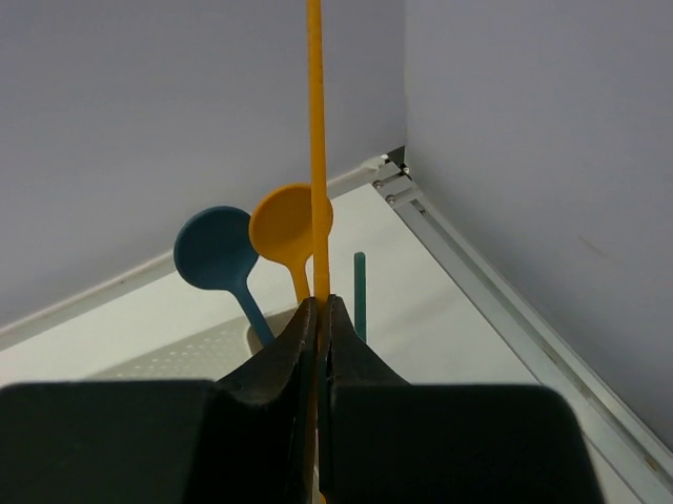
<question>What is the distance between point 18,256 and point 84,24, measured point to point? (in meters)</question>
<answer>0.225 m</answer>
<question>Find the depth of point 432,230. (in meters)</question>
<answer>0.445 m</answer>
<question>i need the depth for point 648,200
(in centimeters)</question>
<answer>23.9 cm</answer>
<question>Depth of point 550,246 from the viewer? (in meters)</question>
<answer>0.337 m</answer>
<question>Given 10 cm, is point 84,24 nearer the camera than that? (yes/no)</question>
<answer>no</answer>
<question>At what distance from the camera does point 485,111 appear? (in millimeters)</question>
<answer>344 mm</answer>
